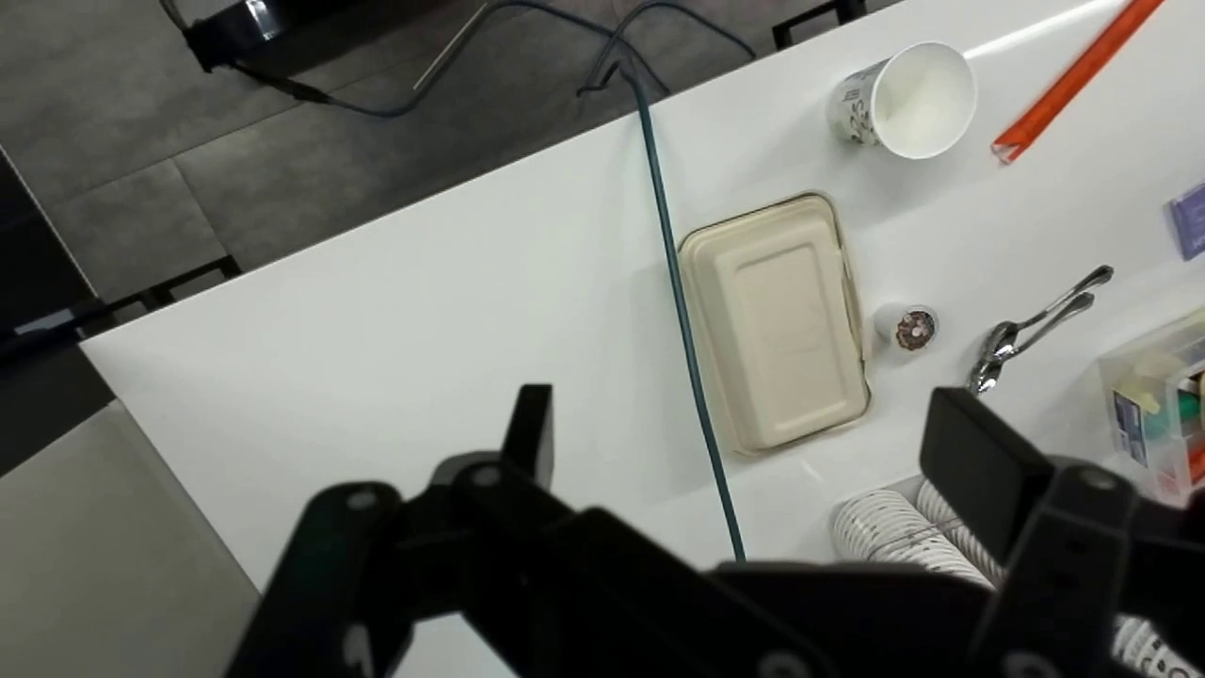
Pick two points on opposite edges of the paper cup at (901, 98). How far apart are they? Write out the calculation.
True size ≈ 8.4 cm
Edge pixels: (883, 60), (929, 157)
Apparent size = √((929 - 883)² + (157 - 60)²) = 107 px
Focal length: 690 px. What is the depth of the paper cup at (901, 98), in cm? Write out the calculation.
Distance = focal length · true size / apparent size = 690 · 8.4 / 107 = 54.2 cm
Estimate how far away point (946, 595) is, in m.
0.09
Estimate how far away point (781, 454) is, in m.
0.73
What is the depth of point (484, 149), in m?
1.42
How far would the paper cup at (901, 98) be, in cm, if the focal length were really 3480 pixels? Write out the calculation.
Distance = focal length · true size / apparent size = 3480 · 8.4 / 107 = 273.2 cm
